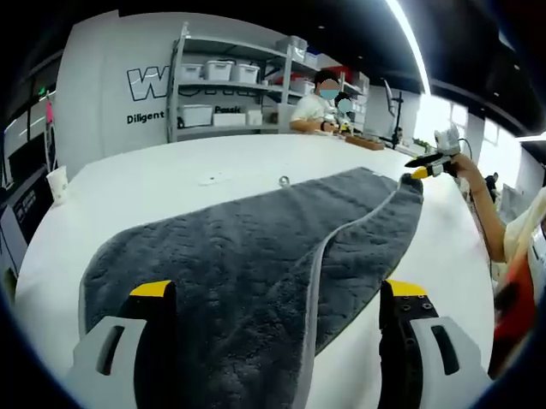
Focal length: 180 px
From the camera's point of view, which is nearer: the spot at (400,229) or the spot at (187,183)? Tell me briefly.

Closer: the spot at (400,229)

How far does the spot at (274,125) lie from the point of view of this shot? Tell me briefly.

Looks like 96.5 in.

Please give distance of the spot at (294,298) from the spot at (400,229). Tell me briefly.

About 8.6 in, straight-line.

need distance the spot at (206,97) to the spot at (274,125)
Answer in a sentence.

They're about 42.9 in apart.

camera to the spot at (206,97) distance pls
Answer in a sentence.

The depth is 83.2 in.

